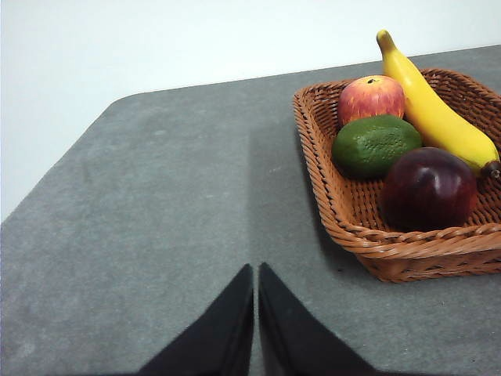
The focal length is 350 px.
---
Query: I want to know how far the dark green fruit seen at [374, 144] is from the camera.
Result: 31.3 cm
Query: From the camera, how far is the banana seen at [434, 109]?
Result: 35.4 cm
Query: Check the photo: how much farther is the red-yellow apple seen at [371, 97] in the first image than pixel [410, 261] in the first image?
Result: 13.3 cm
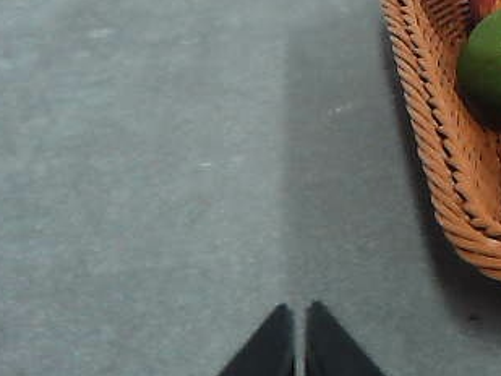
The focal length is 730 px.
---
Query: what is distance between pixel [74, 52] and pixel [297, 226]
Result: 25.9 cm
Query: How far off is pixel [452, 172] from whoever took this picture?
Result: 23.6 cm
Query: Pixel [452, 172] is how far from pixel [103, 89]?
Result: 27.7 cm
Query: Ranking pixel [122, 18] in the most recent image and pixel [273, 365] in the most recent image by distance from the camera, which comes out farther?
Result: pixel [122, 18] in the most recent image
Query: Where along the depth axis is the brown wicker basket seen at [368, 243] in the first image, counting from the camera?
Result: 20.4 cm
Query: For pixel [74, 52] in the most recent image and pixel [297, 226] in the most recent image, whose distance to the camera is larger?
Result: pixel [74, 52] in the most recent image
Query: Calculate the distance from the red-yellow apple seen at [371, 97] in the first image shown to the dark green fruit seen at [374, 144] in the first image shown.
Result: 7.1 cm
